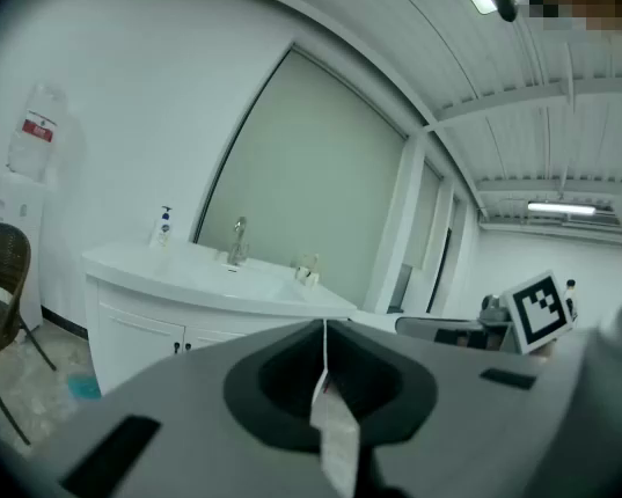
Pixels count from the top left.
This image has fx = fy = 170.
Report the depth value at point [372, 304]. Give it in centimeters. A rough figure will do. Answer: approx. 165 centimeters
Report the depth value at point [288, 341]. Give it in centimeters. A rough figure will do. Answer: approx. 8 centimeters
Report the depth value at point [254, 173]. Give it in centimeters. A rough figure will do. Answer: approx. 106 centimeters
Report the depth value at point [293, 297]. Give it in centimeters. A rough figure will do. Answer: approx. 87 centimeters
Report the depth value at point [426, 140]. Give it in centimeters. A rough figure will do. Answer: approx. 161 centimeters
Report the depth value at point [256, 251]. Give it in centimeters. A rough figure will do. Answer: approx. 116 centimeters
